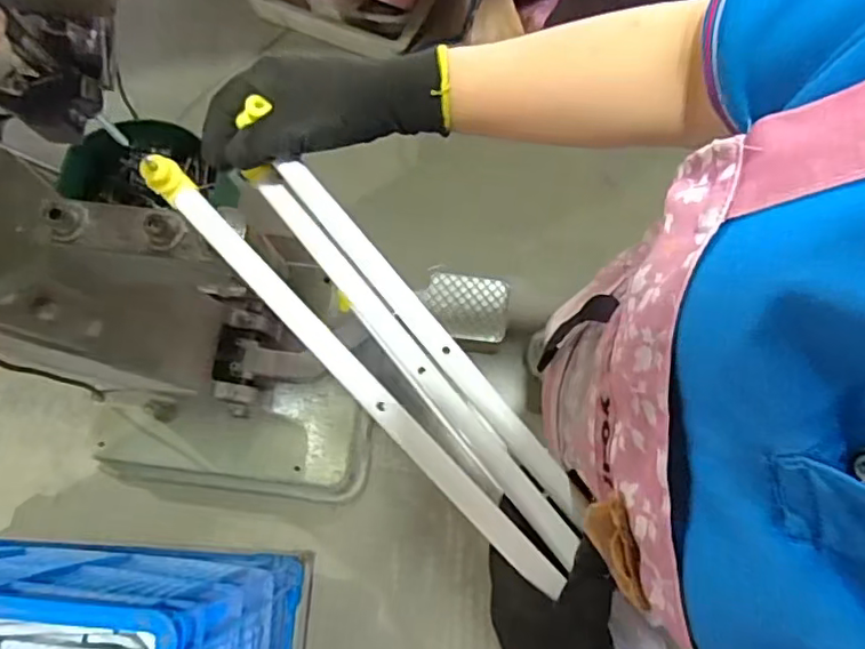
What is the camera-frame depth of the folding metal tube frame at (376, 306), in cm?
40.3
